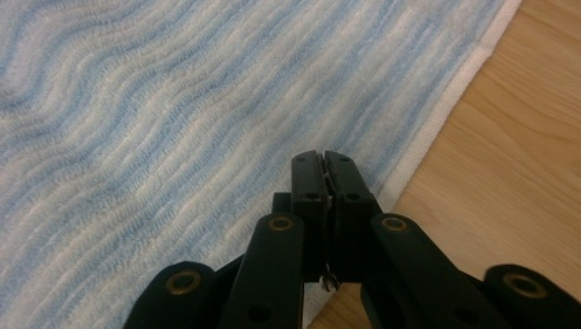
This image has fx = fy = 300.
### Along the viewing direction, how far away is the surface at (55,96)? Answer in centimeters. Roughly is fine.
approximately 13 centimeters

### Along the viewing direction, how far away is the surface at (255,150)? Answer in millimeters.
approximately 119 millimeters

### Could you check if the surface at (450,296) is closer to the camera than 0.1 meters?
yes

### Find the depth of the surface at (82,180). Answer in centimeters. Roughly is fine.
approximately 12 centimeters

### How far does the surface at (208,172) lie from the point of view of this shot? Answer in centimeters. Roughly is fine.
approximately 12 centimeters

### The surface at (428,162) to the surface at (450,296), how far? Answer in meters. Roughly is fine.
approximately 0.08 meters

